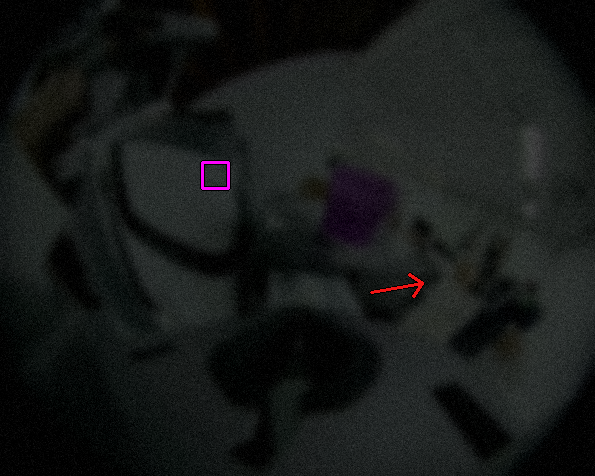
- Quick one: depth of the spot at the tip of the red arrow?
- It's roughly 0.308 meters from the lens.
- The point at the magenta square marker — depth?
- Roughly 0.323 meters from the viewpoint.
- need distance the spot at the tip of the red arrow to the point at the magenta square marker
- Roughly 0.637 meters in a straight line.
